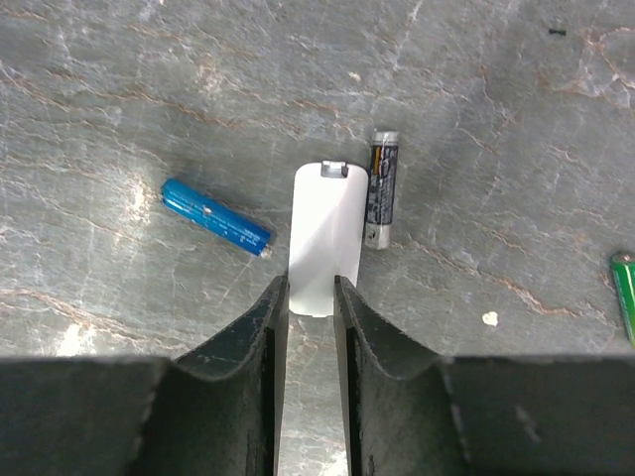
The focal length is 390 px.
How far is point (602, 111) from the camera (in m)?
0.142
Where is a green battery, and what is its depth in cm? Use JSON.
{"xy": [624, 298], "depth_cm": 15.5}
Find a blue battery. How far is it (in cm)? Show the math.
Pixel: (216, 216)
Edge pixels: (162, 188), (268, 246)
Apparent size = √((268 - 162)² + (246 - 188)²) = 121 px
Physical size ≈ 4.3 cm
Distance = focal length × physical size / apparent size = 390 × 4.3 / 121 = 13.9 cm
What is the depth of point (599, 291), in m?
0.161
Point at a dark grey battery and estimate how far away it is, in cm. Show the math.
Pixel: (381, 187)
Edge pixels: (376, 248), (387, 131)
Apparent size = √((387 - 376)² + (248 - 131)²) = 118 px
Physical size ≈ 4.3 cm
Distance = focal length × physical size / apparent size = 390 × 4.3 / 118 = 14.2 cm
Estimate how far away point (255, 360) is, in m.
0.074
